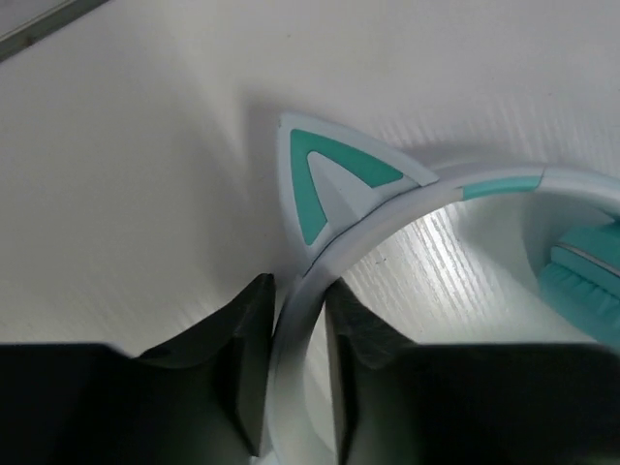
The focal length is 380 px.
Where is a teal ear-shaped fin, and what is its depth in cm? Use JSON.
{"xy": [339, 173], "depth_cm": 11.8}
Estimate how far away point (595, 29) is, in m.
0.136
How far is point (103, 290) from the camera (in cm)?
14.0
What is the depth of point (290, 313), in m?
0.126
